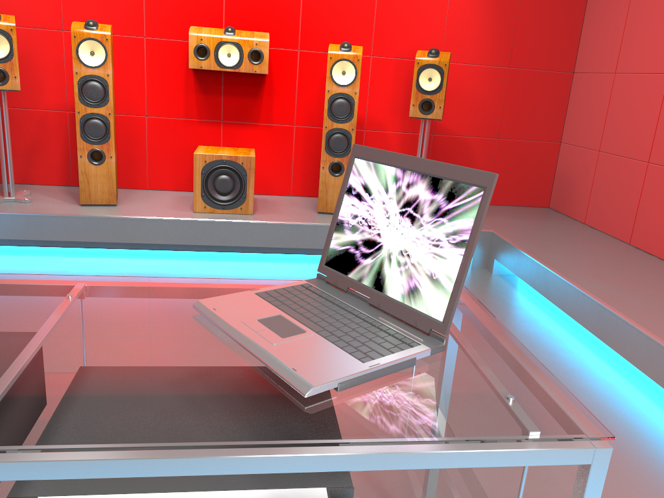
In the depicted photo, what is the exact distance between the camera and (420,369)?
2.80ft

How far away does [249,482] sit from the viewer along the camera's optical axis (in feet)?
2.51

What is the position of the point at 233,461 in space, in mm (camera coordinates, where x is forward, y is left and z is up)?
(656, 112, -242)

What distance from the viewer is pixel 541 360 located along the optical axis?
247 cm

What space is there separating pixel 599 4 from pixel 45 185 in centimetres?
394

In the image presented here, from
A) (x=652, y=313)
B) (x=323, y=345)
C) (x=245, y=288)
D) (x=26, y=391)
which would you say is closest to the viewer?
(x=26, y=391)

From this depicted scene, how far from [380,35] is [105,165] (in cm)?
199

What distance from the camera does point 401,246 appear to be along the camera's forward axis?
992mm

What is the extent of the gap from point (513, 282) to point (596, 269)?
0.57 metres

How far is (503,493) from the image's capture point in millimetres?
1637

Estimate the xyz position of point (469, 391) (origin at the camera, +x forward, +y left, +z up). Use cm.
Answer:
(80, -19, -20)

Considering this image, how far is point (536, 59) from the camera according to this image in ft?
13.5

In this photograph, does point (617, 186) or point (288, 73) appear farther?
point (288, 73)

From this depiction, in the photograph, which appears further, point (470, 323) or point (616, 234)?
point (616, 234)

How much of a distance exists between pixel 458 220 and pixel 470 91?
346 cm

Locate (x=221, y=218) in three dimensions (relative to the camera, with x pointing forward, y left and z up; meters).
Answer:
(3.40, 0.65, 0.18)

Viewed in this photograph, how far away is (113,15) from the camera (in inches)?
144

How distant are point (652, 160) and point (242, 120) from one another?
101 inches

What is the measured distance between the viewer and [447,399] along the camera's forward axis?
778 mm

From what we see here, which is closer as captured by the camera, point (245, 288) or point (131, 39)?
point (245, 288)

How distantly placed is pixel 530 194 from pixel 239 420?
13.4 ft

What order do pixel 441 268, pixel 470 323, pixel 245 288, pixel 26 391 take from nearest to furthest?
pixel 26 391
pixel 441 268
pixel 470 323
pixel 245 288

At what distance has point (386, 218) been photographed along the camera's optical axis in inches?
40.4
